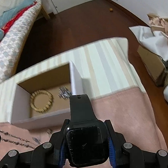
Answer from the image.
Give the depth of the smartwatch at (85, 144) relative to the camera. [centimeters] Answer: around 7.9 centimeters
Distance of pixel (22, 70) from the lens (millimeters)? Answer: around 1218 millimeters
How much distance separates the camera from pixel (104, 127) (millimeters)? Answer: around 86 millimeters
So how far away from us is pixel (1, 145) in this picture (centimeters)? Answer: around 27.6 centimeters
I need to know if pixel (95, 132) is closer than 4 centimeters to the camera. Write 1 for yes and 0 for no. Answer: 0
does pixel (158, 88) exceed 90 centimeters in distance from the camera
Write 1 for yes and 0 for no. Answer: 0
